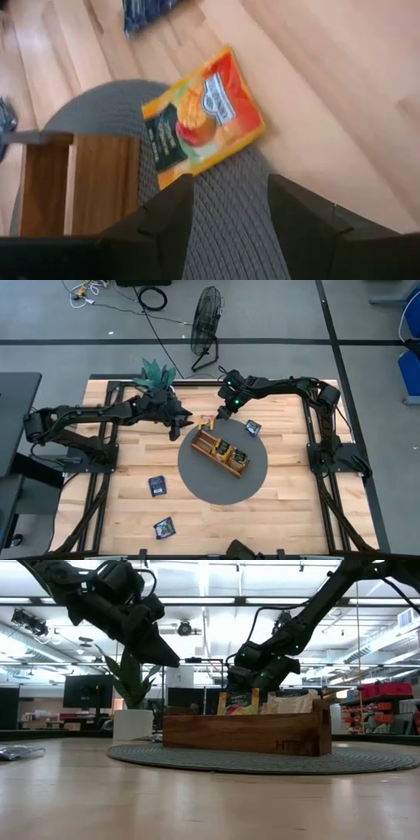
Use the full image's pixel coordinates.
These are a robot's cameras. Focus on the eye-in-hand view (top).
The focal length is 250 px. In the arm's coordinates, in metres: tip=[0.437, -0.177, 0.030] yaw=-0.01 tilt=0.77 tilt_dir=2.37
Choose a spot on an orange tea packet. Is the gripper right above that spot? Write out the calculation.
Orange tea packet: pixel (201, 117)
Where the gripper would land: (261, 182)
Gap right in the picture ≈ -0.034 m
Gap up in the picture ≈ 0.039 m
Picture right, in the arm's axes = (cos(yaw), sin(yaw)) = (cos(-0.01), sin(-0.01)) = (1.000, -0.010)
Picture up, in the arm's axes = (-sin(yaw), cos(yaw)) = (0.010, 1.000)
Move = gap right * picture right + gap up * picture up = -0.034 * (1.000, -0.010) + 0.039 * (0.010, 1.000) = (-0.034, 0.039) m
Target = tip + move = (0.437, -0.177) + (-0.034, 0.039) = (0.403, -0.138) m
Length of the move = sqrt((-0.034)^2 + 0.039^2) = 0.052 m
Lined up (within 0.02 m)? 0.052 >= 0.02, so no
